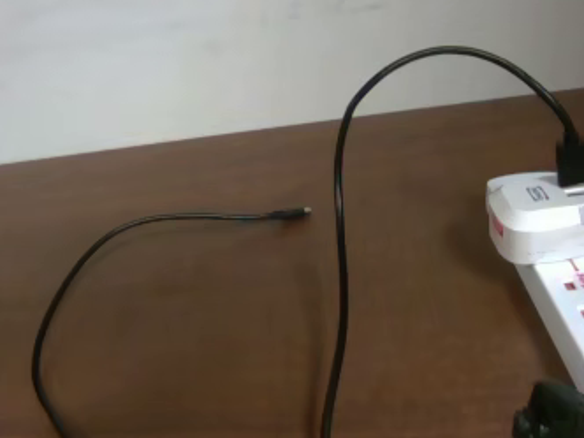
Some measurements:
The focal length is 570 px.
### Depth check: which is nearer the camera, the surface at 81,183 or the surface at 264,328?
the surface at 264,328

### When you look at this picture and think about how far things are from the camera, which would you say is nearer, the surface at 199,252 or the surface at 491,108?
the surface at 199,252

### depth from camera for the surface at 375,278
0.391 meters

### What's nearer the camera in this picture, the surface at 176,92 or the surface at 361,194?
the surface at 361,194

